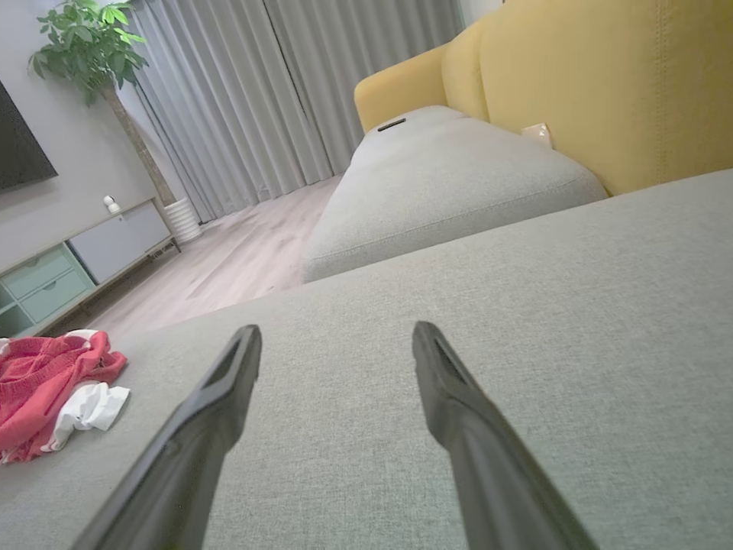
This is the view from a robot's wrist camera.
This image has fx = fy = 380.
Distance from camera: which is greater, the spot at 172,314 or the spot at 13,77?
spot at 13,77
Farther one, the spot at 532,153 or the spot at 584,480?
spot at 532,153
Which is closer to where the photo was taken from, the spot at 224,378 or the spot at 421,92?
spot at 224,378
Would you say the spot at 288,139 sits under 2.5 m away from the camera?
no
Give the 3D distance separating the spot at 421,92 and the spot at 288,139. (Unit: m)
1.60
